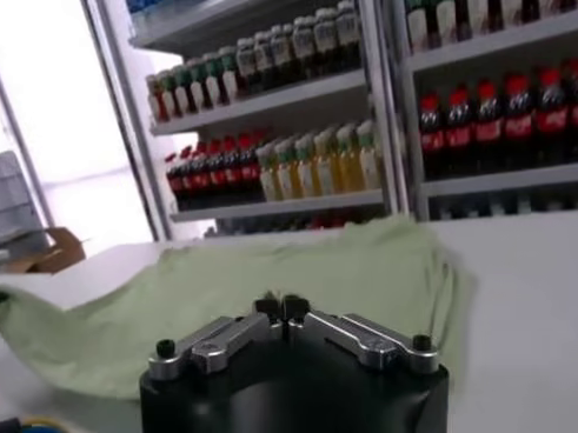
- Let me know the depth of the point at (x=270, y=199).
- Somewhere near 139.3 centimetres.
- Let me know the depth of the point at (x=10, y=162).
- Somewhere near 293.4 centimetres.
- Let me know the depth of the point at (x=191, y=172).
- Somewhere near 150.2 centimetres.
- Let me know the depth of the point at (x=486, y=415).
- Somewhere near 28.6 centimetres.
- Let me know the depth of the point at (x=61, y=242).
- Somewhere near 288.1 centimetres.
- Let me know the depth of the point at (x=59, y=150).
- Somewhere near 273.4 centimetres.
